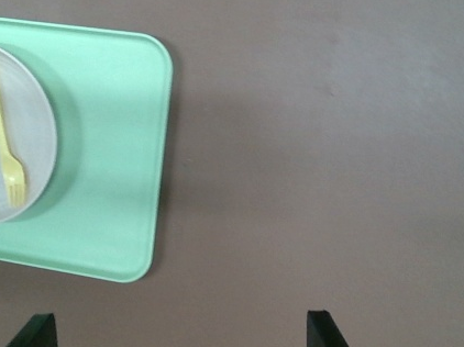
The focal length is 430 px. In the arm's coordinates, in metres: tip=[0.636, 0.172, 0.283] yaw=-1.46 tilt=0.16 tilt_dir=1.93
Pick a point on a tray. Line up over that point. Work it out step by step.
Tray: pixel (103, 79)
Where the gripper would land: (239, 179)
Error right in the picture: about -0.139 m
Error up in the picture: about 0.105 m
Picture right, in the arm's axes = (cos(yaw), sin(yaw)) = (cos(-1.46), sin(-1.46)) = (0.111, -0.994)
Picture up, in the arm's axes = (-sin(yaw), cos(yaw)) = (0.994, 0.111)
Move = error right * picture right + error up * picture up = -0.139 * (0.111, -0.994) + 0.105 * (0.994, 0.111) = (0.089, 0.150) m
Target = tip + move = (0.636, 0.172) + (0.089, 0.150) = (0.725, 0.322) m
Length of the move = sqrt(0.089^2 + 0.150^2) = 0.174 m
Lined up to begin with (within 0.02 m)? 0.174 >= 0.02, so no
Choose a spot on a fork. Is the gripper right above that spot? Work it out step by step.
Fork: pixel (11, 167)
Where the gripper would land: (239, 179)
Error right in the picture: about -0.246 m
Error up in the picture: about 0.013 m
Picture right, in the arm's axes = (cos(yaw), sin(yaw)) = (cos(-1.46), sin(-1.46)) = (0.111, -0.994)
Picture up, in the arm's axes = (-sin(yaw), cos(yaw)) = (0.994, 0.111)
Move = error right * picture right + error up * picture up = -0.246 * (0.111, -0.994) + 0.013 * (0.994, 0.111) = (-0.014, 0.246) m
Target = tip + move = (0.636, 0.172) + (-0.014, 0.246) = (0.622, 0.418) m
Length of the move = sqrt((-0.014)^2 + 0.246^2) = 0.246 m
Lined up (within 0.02 m)? 0.246 >= 0.02, so no
